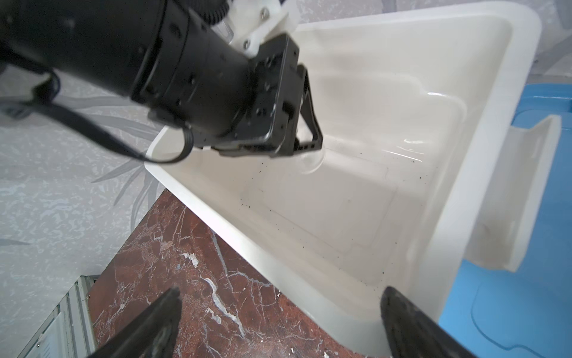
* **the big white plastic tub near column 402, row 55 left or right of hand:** right
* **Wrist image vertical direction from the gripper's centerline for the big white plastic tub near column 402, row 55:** up
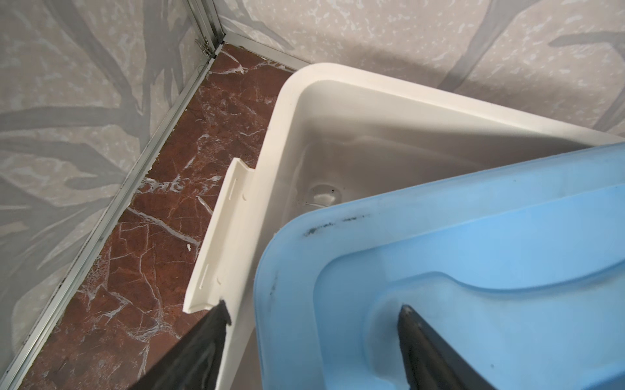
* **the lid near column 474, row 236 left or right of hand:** right
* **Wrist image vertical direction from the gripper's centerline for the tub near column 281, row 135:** up
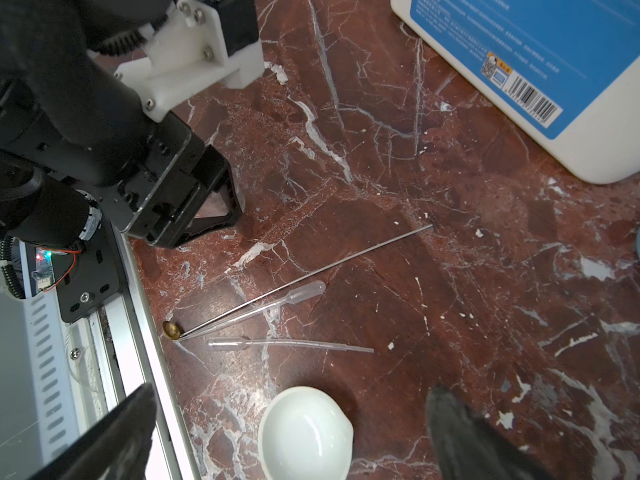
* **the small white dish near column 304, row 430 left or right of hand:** right
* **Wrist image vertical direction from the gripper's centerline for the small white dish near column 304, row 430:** down
